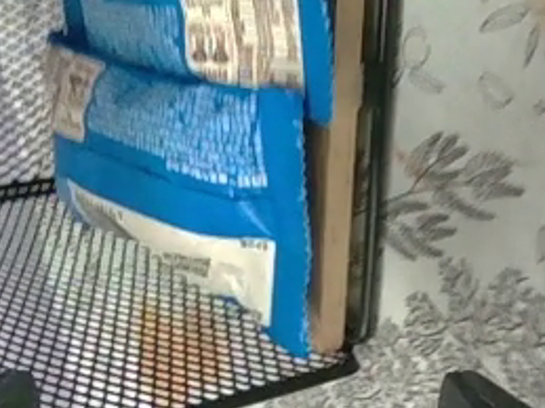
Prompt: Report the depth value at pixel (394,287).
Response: Roughly 21.8cm.

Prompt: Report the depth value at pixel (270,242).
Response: Roughly 21.2cm.

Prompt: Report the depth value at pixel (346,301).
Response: Roughly 22.9cm.

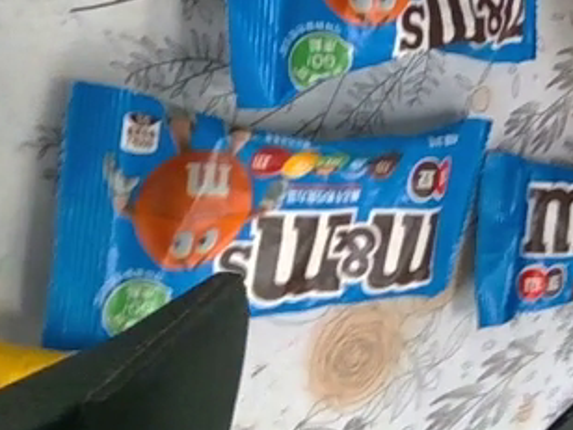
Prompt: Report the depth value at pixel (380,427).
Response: Roughly 29.1cm.

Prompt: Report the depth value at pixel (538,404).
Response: Roughly 34.6cm.

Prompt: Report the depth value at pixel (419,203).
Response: Roughly 25.1cm.

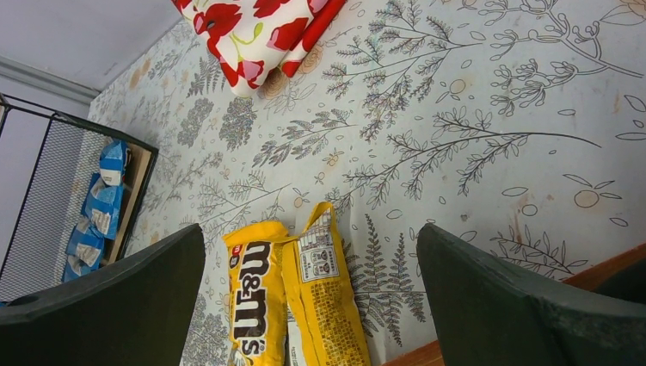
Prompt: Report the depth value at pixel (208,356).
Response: Roughly 30.8cm.

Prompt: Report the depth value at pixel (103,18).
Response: Roughly 57.2cm.

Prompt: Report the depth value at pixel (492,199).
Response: Roughly 18.8cm.

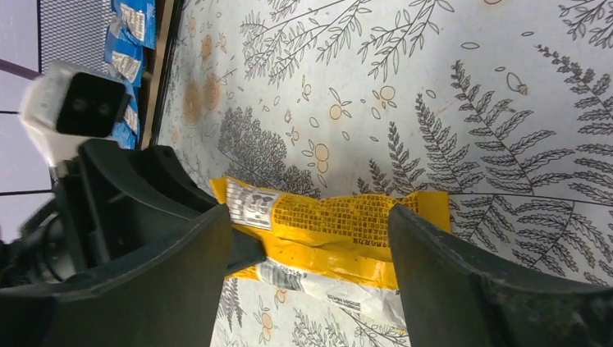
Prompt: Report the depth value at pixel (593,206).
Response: Roughly 10.6cm.

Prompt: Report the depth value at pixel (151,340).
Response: Roughly 7.7cm.

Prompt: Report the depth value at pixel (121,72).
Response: Roughly 35.4cm.

